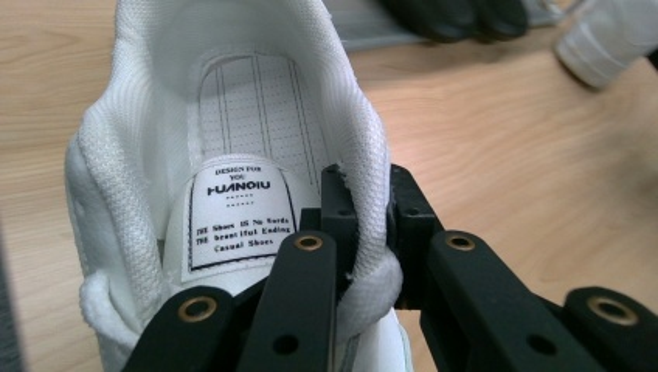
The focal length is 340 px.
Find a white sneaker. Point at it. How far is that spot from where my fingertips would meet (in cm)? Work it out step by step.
Where the fingertips would meet: at (359, 192), depth: about 11.2 cm
White sneaker: at (232, 110), depth: about 16.6 cm
Forward = object depth - fingertip depth = 16.6 - 11.2 = 5.4 cm
Right of the fingertips: about -5.8 cm
Down from the fingertips: about -3.9 cm
Total distance = sqrt(forward^2 + right^2 + down^2) = sqrt(5.4^2 + (-5.8)^2 + (-3.9)^2) = 8.8 cm
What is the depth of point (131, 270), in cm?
8.7
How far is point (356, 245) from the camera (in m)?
0.084
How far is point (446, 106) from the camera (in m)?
0.317
